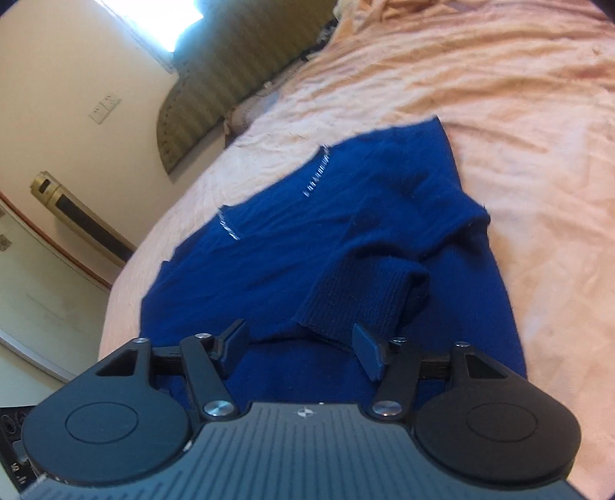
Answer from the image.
### Q: distance between pixel (122, 367) and the tall gold appliance located at (81, 215)? Use m. Roughly is fine.
1.35

### Q: distance between pixel (454, 276) and pixel (361, 226)? Use m. Roughly is fine.
0.07

### Q: distance between pixel (95, 90) and pixel (477, 53)? Use m. Roughly is fine.
1.60

### Q: distance between pixel (153, 66) and pixel (343, 260)? Use m. Roughly is fine.
1.57

### Tell me which of pixel (343, 260) and the tall gold appliance located at (81, 215) is more distant from the lens.
tall gold appliance located at (81, 215)

